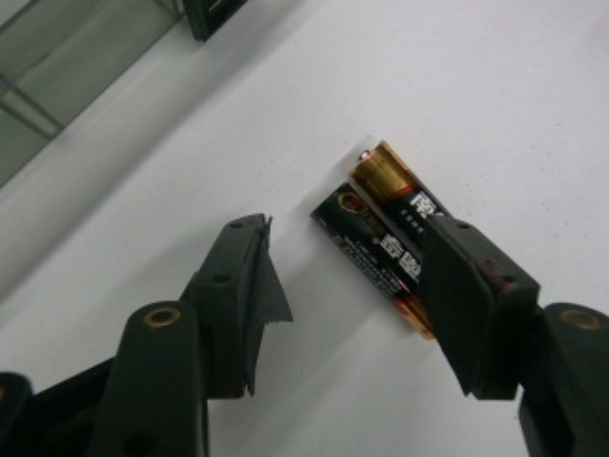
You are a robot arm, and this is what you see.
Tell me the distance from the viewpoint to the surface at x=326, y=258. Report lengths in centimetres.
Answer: 11.9 centimeters
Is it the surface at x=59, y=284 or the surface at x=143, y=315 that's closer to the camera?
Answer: The surface at x=143, y=315
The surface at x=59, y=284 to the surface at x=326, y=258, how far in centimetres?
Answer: 7.1 centimeters
